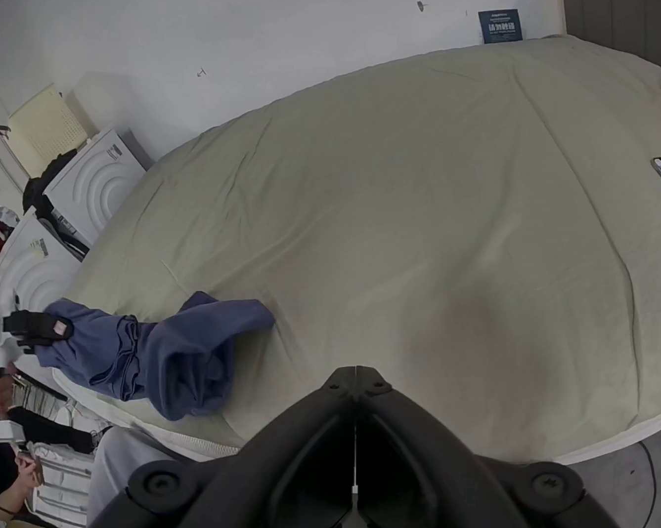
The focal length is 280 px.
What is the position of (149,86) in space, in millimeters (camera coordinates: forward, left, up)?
(1053, 952, 879)

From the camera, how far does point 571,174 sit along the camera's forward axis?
25.6cm

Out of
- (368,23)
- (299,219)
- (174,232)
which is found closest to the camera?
(299,219)

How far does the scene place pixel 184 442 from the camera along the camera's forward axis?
302 mm

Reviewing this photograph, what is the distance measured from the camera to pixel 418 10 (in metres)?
0.726

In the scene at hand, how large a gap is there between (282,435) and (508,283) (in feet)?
0.798

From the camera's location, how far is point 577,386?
0.489 ft

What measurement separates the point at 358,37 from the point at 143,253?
105.0cm

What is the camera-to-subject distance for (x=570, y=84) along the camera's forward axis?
0.352 metres

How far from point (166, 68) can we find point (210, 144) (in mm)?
607

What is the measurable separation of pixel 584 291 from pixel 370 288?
0.710ft

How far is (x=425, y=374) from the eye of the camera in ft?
0.710

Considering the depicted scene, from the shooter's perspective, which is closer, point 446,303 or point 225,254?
point 446,303

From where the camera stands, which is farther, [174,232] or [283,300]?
[174,232]

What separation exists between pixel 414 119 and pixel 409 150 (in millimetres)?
111

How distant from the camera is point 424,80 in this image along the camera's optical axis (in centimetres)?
57.7

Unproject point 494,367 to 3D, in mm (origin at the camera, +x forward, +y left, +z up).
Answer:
(194, -132, -87)

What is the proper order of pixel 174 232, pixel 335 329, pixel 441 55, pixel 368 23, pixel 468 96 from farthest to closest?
pixel 368 23, pixel 441 55, pixel 174 232, pixel 468 96, pixel 335 329

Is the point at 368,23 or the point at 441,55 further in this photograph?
the point at 368,23

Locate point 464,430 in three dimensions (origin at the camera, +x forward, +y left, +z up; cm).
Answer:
(17.6, -10.0, -13.1)

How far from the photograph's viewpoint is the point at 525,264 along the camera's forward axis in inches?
9.06

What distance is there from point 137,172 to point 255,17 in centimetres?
101.7

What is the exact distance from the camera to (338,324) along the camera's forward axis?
280mm
